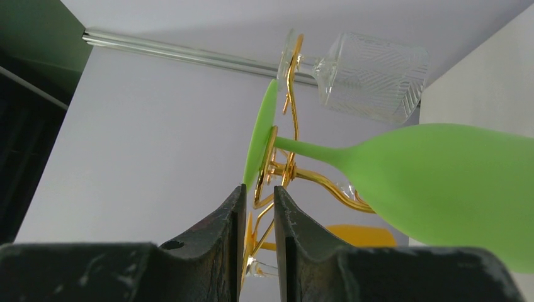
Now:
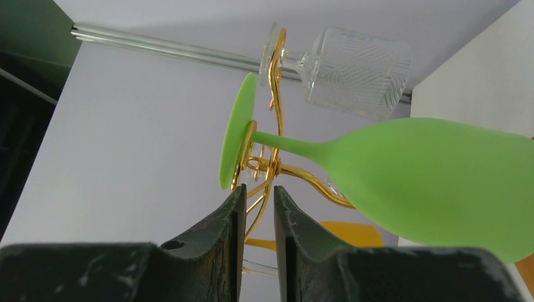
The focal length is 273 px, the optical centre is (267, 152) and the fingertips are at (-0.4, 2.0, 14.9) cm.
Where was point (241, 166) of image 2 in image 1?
[265, 172]
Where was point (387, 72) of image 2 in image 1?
[404, 76]
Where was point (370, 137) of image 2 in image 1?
[393, 142]
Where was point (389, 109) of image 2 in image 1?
[407, 113]
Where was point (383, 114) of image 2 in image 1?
[400, 118]
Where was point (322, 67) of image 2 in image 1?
[340, 72]
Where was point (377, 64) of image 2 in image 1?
[395, 69]
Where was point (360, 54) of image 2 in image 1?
[378, 59]
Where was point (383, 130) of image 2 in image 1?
[405, 135]
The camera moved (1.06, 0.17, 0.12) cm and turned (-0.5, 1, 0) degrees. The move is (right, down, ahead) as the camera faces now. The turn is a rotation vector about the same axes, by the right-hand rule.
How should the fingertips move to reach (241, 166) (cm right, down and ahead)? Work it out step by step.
Match in image 1: (265, 172)
Lens distortion: small
Corrected for the turn = (265, 172) rotated by (0.5, -1, 0) degrees = (260, 170)
Shift in x = 260 − 241 = 19 px
Pixels from centre = 260 − 267 = -7 px
Depth = (focal length × move right − pixels from centre × move ahead) / shift = (273 × 1.06 − (-7) × 0.12) / 19 = (289.38 − (-0.84)) / 19 = 290.22 / 19 = 15.3 cm
Right of the camera = (x − centre x) × depth / focal length = (241 − 267) × 15.3 / 273 = -1.5 cm
Down from the camera = (y − centre y) × depth / focal length = (166 − 152) × 15.3 / 273 = 0.8 cm
Offset = (right, down, depth) − fingertips = (-1.5, 0.8, 15.3) − (-0.4, 2.0, 14.9) = (-1.1, -1.2, 0.4) cm
Between the fingers? maybe
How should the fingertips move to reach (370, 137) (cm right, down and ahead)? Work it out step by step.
Match in image 1: (393, 142)
Lens distortion: small
Corrected for the turn = (393, 142) rotated by (0.5, -1, 0) degrees = (387, 140)
Shift in x = 387 − 370 = 17 px
Pixels from centre = 387 − 267 = 120 px
Depth = (focal length × move right − pixels from centre × move ahead) / shift = (273 × 1.06 − 120 × 0.12) / 17 = (289.38 − 14.4) / 17 = 274.98 / 17 = 16.2 cm
Right of the camera = (x − centre x) × depth / focal length = (370 − 267) × 16.2 / 273 = 6.1 cm
Down from the camera = (y − centre y) × depth / focal length = (137 − 152) × 16.2 / 273 = -0.9 cm
Offset = (right, down, depth) − fingertips = (6.1, -0.9, 16.2) − (-0.4, 2.0, 14.9) = (6.5, -2.9, 1.3) cm
Between the fingers? no
